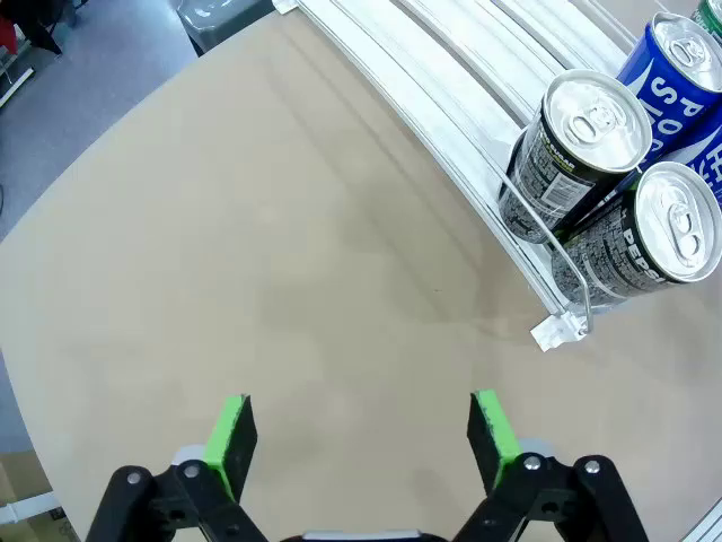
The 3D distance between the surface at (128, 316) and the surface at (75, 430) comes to 12.4 centimeters.
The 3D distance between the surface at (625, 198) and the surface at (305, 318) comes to 20.5 centimeters.
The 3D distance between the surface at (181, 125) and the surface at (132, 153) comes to 5.4 centimeters.
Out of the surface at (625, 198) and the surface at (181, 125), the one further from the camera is the surface at (181, 125).
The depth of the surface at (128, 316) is 28.7 centimeters.
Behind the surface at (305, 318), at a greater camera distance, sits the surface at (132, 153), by 4.5 centimeters.
